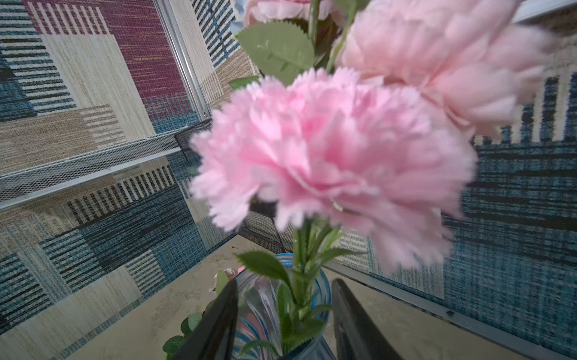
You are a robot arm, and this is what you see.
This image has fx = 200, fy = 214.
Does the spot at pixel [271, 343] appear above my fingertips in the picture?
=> No.
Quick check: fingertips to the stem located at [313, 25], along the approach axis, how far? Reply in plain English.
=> 6.4 centimeters more.
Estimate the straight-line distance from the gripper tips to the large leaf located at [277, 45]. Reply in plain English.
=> About 11.6 centimeters from the large leaf located at [277, 45].
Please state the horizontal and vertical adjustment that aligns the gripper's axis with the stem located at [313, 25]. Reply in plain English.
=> You'd go 1.3 centimeters right and 10.7 centimeters up.
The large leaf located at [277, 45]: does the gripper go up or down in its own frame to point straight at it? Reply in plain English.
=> To aim directly at the large leaf located at [277, 45], the end effector must shift, in its own frame, up.
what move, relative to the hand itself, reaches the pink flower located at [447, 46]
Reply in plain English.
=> 5.1 centimeters right, 9.4 centimeters up and 1.3 centimeters forward, gripper frame.
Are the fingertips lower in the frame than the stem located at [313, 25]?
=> Yes.
